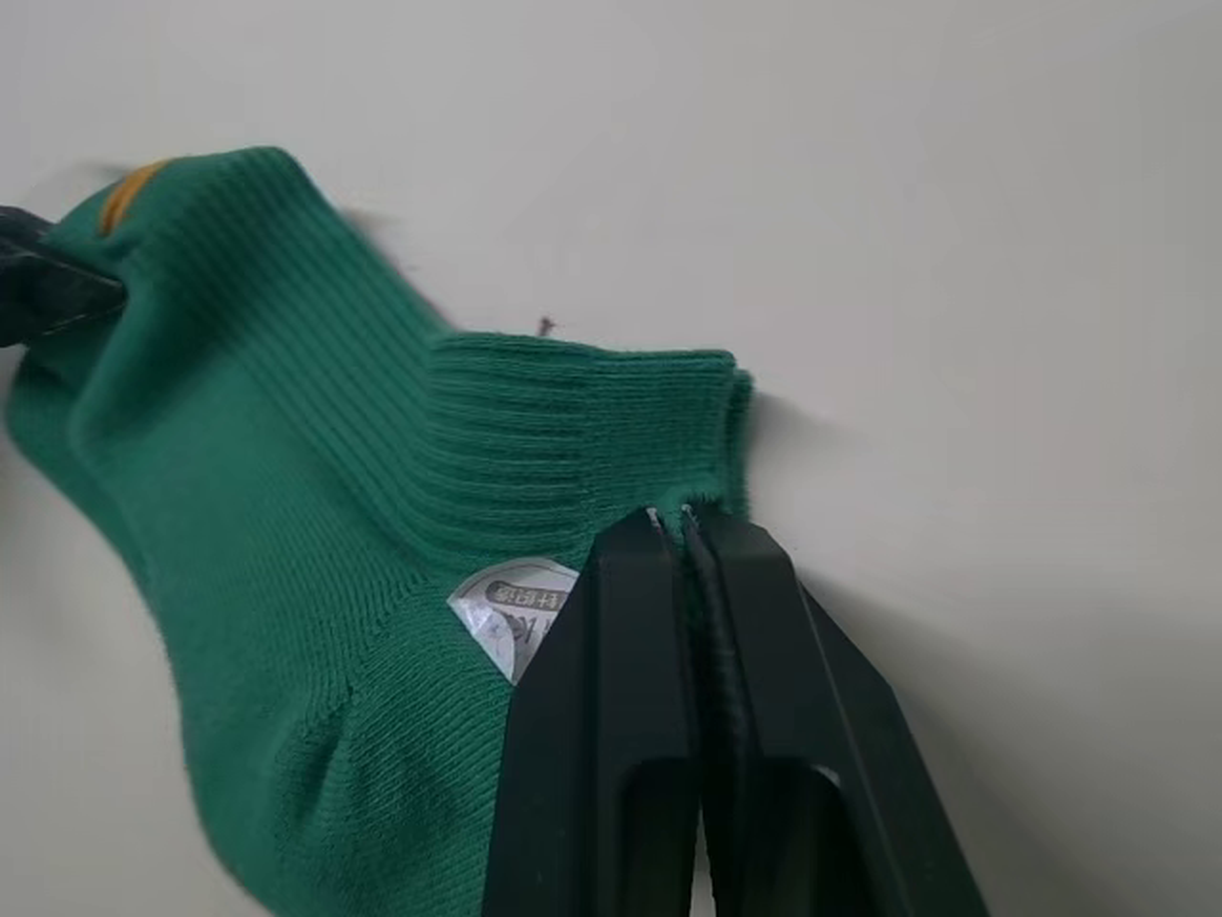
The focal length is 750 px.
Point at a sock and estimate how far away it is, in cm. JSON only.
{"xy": [302, 457], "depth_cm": 12.5}
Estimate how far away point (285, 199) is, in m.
0.136
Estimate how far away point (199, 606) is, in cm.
12.2
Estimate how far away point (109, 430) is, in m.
0.148
